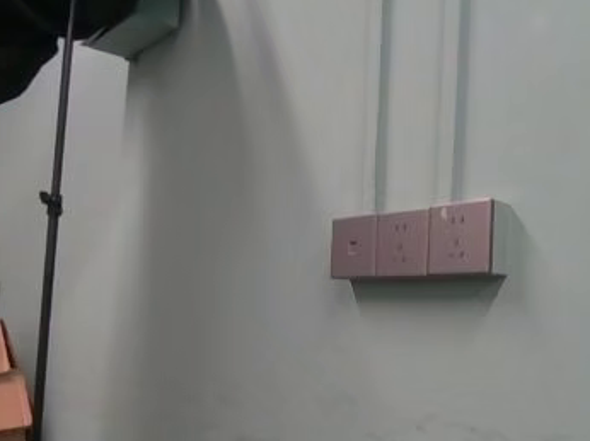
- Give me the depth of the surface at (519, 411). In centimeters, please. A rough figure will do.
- I'd say 74 cm.
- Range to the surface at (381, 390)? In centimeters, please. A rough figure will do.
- About 90 cm.
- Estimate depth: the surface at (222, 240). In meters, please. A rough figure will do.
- Roughly 1.23 m.
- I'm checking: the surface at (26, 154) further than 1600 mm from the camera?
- yes
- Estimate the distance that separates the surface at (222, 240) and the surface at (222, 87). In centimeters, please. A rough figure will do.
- They're about 29 cm apart.
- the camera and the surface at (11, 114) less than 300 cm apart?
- yes
